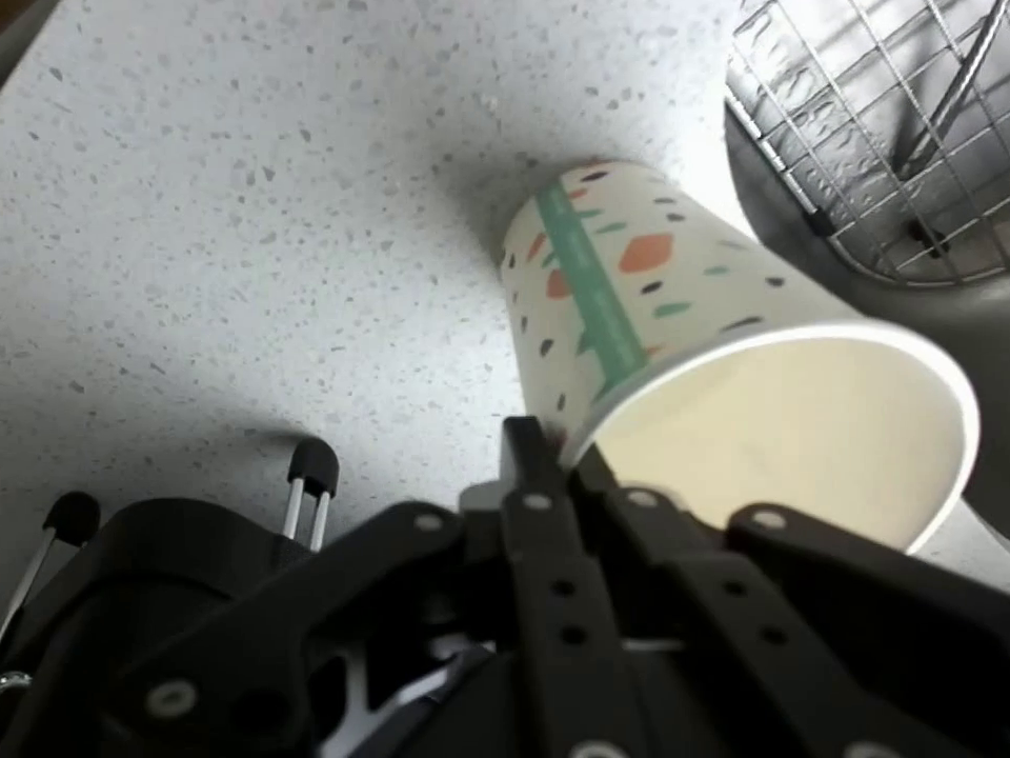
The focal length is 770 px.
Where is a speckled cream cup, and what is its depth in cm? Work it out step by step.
Position in the image: (752, 396)
Edges: (505, 253), (938, 522)
Size in the image = √((938 - 505)² + (522 - 253)²) = 510 px
Real size ≈ 12.0 cm
Depth = focal length × real size / size in the image = 770 × 12.0 / 510 = 18.1 cm
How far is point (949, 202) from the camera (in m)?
0.469
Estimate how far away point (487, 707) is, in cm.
8.6
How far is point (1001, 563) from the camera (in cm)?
33.6
